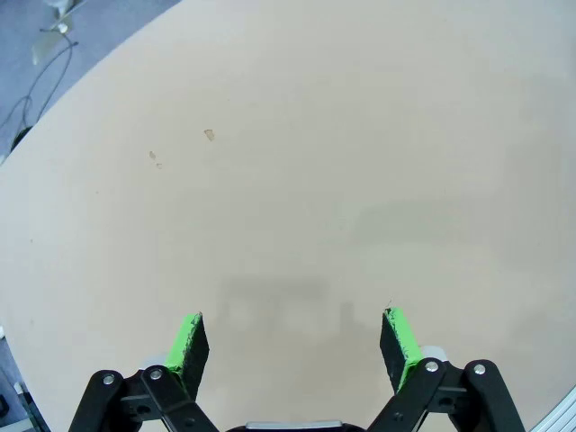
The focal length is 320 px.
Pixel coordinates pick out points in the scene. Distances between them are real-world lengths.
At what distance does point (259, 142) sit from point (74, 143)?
0.217 metres

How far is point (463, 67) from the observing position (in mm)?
255

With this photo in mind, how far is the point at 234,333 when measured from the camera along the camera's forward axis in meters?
0.255

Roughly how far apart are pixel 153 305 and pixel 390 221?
0.214 meters

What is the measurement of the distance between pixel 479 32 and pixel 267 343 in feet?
1.208

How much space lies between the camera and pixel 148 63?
292 mm

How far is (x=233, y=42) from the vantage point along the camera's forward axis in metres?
0.283

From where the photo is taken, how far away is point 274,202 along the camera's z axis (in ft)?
0.860

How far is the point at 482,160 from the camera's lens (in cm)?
24.5

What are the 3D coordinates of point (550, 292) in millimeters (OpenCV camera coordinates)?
(232, 54, 226)

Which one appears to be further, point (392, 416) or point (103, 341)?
point (103, 341)

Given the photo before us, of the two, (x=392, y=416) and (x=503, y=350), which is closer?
(x=392, y=416)

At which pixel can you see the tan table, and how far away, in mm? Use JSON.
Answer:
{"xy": [342, 162], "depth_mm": 259}

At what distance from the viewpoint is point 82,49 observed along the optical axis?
4.045 ft

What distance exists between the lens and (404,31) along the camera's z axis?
0.867 feet

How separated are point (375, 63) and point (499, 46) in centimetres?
14.7

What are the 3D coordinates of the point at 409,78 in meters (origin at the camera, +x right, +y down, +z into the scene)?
(0.104, -0.140, 0.260)
